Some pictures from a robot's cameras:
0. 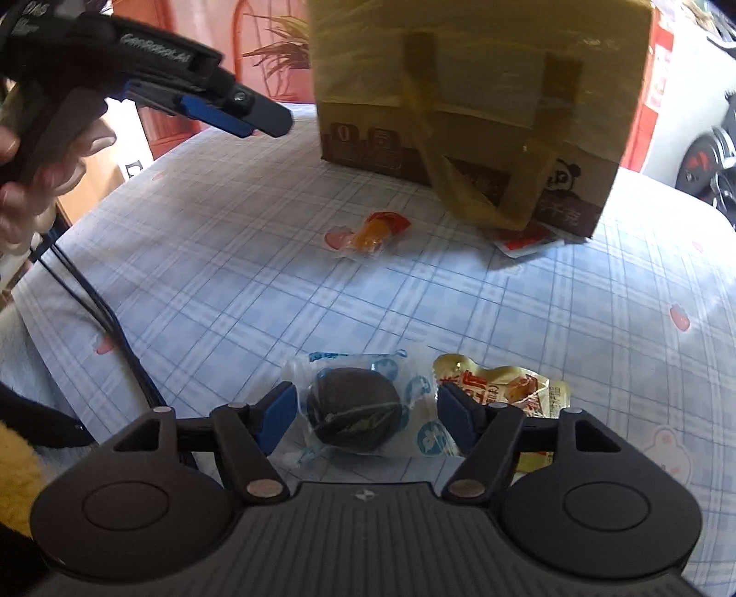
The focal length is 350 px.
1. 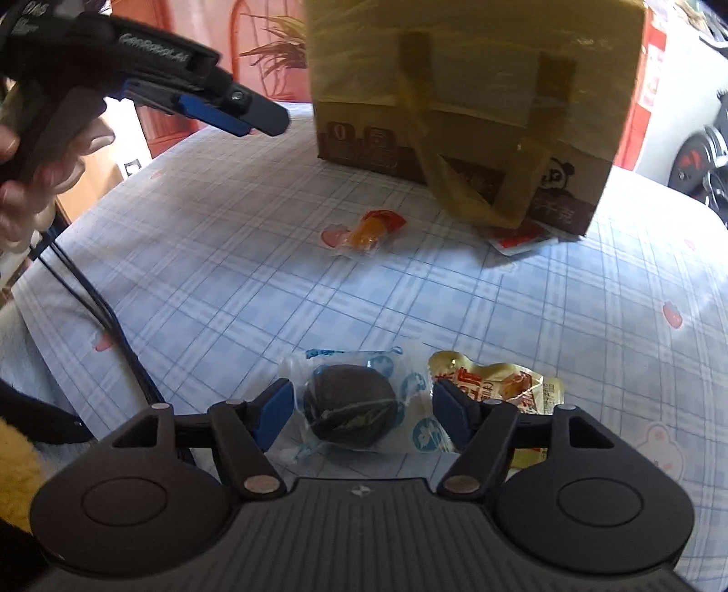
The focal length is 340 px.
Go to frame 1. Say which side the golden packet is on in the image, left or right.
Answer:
right
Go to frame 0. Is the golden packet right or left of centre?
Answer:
right
